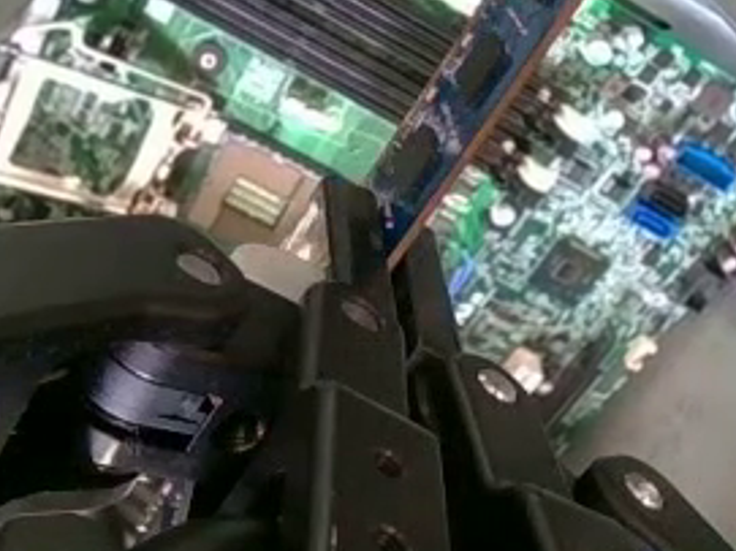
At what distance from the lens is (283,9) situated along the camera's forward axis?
1.106 feet

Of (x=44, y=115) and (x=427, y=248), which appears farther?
(x=44, y=115)

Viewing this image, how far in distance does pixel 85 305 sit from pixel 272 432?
0.83 inches

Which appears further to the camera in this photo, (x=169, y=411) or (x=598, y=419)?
(x=598, y=419)

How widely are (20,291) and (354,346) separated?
39 mm

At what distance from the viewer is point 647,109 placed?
1.177 ft

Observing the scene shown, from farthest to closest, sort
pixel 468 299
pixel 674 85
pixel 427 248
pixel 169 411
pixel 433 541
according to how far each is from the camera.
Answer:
1. pixel 468 299
2. pixel 674 85
3. pixel 427 248
4. pixel 169 411
5. pixel 433 541

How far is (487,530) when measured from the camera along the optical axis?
101mm

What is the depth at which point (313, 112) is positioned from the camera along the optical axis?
36.0 cm

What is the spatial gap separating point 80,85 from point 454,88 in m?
0.209

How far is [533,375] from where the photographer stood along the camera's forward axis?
39.6 centimetres

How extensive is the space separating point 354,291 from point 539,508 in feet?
0.144

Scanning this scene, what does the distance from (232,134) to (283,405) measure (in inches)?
10.40

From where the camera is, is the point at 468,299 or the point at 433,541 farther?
the point at 468,299

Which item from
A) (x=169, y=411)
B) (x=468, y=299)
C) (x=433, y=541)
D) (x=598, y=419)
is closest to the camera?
(x=433, y=541)

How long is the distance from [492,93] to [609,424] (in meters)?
0.295

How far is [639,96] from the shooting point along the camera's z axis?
1.169 feet

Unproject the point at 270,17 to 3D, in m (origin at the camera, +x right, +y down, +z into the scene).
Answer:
(-0.031, -0.081, 0.339)

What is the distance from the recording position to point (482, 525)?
10.3 centimetres

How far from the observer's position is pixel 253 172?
36.8cm

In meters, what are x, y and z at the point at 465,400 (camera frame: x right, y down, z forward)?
(0.011, 0.014, 0.122)

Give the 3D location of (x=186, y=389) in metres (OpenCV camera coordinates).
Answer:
(-0.019, 0.012, 0.111)

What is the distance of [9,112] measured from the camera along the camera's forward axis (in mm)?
334
